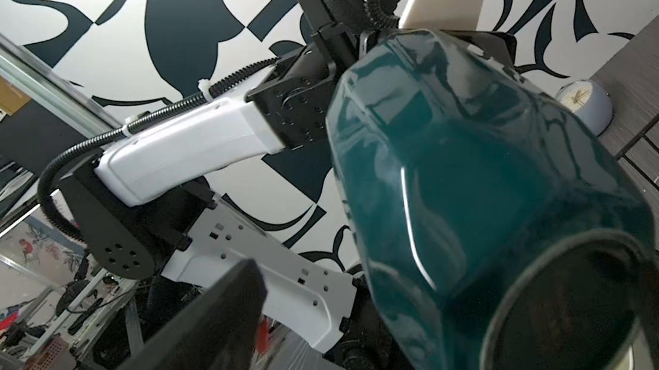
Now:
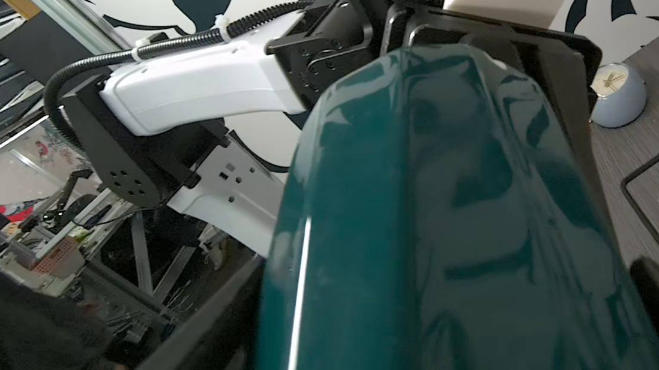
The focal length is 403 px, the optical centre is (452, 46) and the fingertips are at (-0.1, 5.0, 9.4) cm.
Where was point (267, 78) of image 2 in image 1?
[248, 124]
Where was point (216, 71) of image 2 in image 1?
[203, 127]
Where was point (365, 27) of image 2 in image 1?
[329, 64]
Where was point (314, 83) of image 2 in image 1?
[291, 117]
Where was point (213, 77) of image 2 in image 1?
[200, 134]
